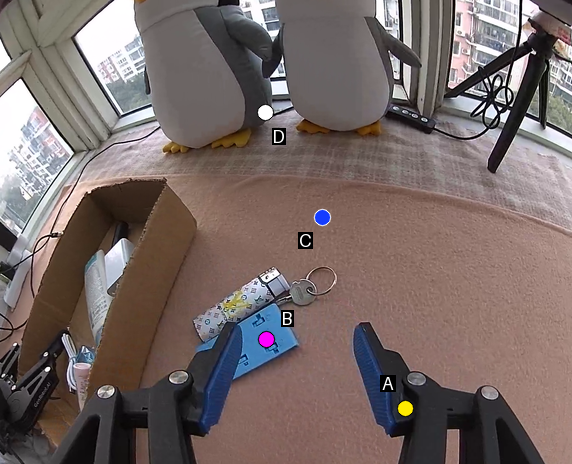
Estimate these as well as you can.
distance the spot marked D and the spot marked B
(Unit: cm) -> 27.4 cm
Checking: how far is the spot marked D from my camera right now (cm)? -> 31.5 cm
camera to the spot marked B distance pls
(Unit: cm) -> 17.3 cm
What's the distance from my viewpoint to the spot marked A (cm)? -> 5.7 cm
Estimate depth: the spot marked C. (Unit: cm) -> 23.1 cm
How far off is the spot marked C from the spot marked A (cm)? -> 18.6 cm
